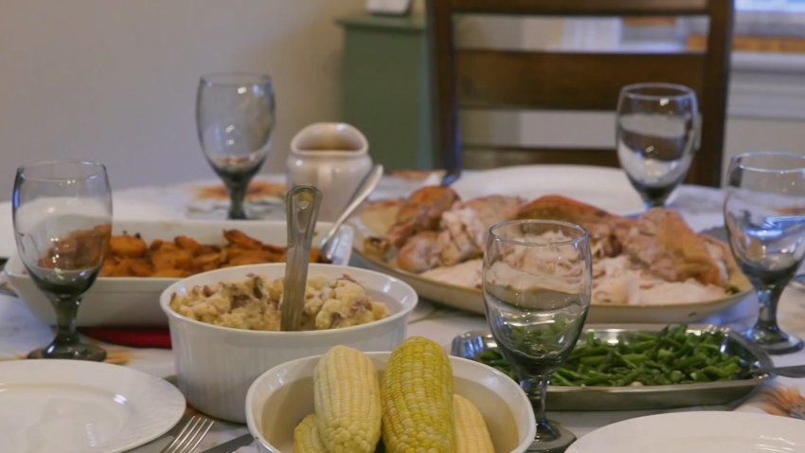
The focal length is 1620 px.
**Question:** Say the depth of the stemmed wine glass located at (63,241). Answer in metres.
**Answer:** 1.44

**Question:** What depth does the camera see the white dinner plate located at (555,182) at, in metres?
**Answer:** 2.11

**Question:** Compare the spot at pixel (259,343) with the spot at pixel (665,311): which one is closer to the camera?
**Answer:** spot at pixel (259,343)

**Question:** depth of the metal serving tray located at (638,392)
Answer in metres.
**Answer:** 1.32

